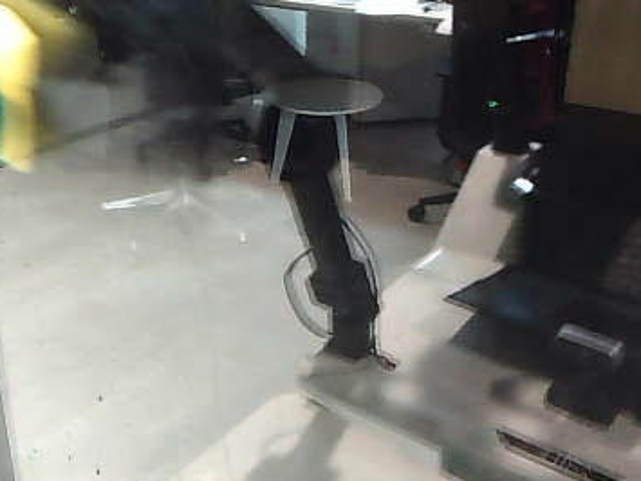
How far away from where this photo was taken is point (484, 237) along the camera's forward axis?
147.5 centimetres

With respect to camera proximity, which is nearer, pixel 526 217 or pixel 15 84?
pixel 15 84

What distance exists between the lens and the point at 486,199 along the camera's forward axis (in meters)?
1.52

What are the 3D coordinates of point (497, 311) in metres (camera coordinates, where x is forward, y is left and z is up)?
(1.229, -0.255, -0.102)

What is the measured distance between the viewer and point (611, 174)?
1.46 m

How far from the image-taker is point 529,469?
40.27 inches

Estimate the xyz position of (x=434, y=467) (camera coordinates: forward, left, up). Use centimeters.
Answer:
(105.8, -13.9, -27.8)

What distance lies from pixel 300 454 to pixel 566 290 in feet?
1.63

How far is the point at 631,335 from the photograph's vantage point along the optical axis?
117.4 centimetres

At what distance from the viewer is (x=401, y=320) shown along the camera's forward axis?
1.30 meters

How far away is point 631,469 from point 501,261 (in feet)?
1.55

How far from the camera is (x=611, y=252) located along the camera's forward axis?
1362mm

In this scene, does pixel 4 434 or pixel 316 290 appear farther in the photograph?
pixel 316 290

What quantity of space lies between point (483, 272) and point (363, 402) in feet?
1.29

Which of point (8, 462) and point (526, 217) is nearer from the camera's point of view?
point (8, 462)

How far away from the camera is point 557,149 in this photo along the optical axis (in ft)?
5.00

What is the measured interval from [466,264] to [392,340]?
0.885 feet

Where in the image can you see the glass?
(217, 284)
